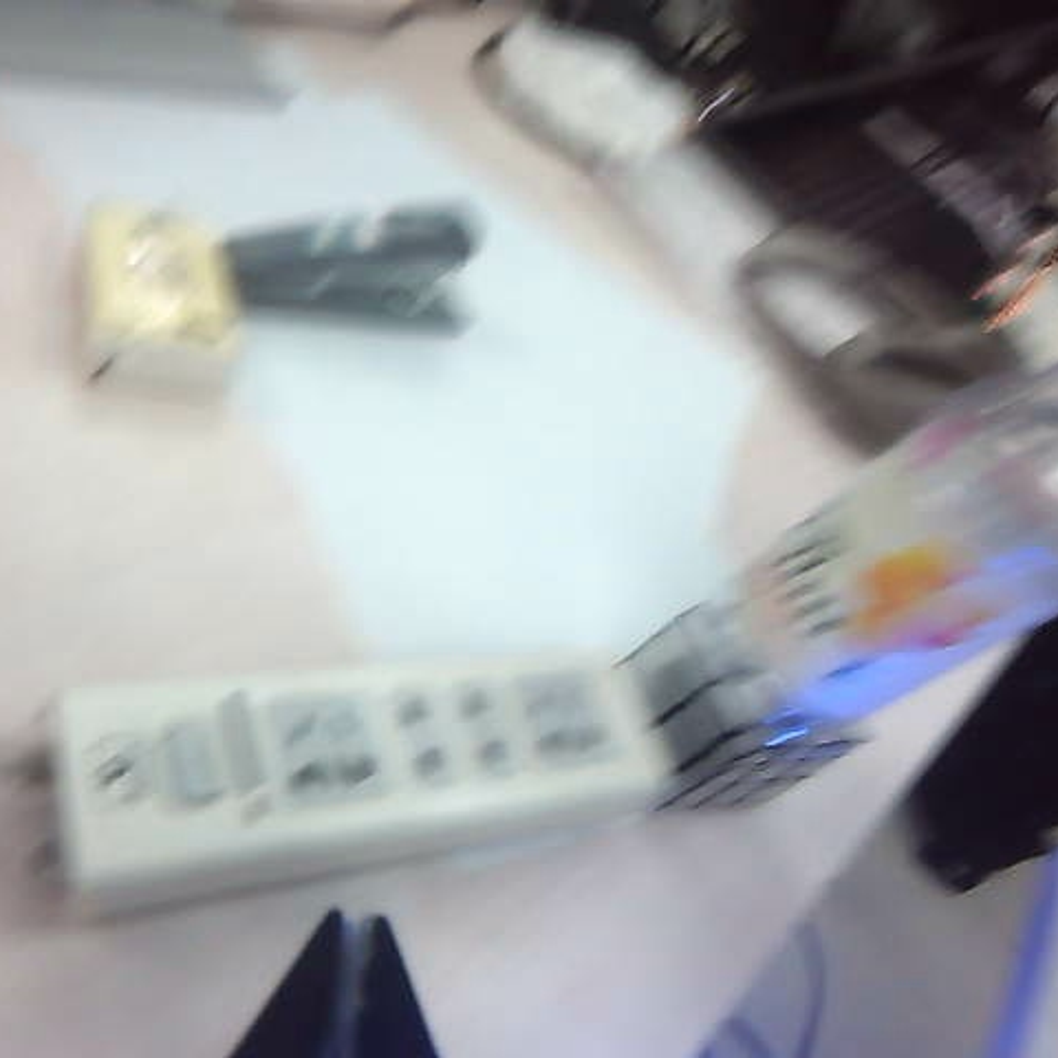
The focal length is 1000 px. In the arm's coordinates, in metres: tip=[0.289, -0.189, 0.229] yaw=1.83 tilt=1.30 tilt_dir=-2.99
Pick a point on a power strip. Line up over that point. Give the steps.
Power strip: pixel (206, 787)
Where the gripper would land: below the image
Gap right in the image ≈ 0.002 m
Gap up in the image ≈ 0.099 m
Image right, in the arm's axes = (cos(yaw), sin(yaw)) = (cos(1.83), sin(1.83)) = (-0.256, 0.967)
Image up, in the arm's axes = (-sin(yaw), cos(yaw)) = (-0.967, -0.256)
Move = gap right × image right + gap up × image up = 0.002 × (-0.256, 0.967) + 0.099 × (-0.967, -0.256) = (-0.096, -0.023) m
New position = tip + move = (0.289, -0.189) + (-0.096, -0.023) = (0.193, -0.212) m
Distance to move = √((-0.096)² + (-0.023)²) = 0.099 m
Lined up to begin with (within 0.02 m)? 0.099 ≥ 0.02, so no
